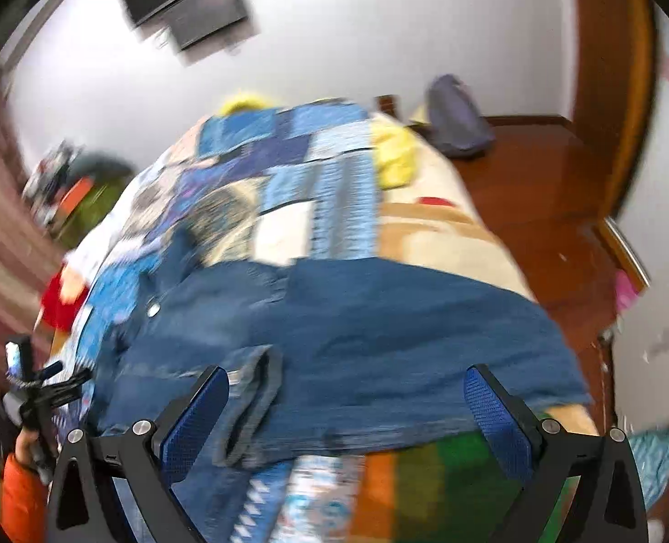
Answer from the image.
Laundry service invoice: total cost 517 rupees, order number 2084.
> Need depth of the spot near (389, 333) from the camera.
Close to 22.0 centimetres.
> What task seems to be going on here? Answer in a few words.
Folding denim clothing
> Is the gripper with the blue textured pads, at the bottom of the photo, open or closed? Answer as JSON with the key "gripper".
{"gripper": "open"}
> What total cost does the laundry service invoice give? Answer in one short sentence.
The total cost is 517 rupees.
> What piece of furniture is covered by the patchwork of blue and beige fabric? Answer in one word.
Bed
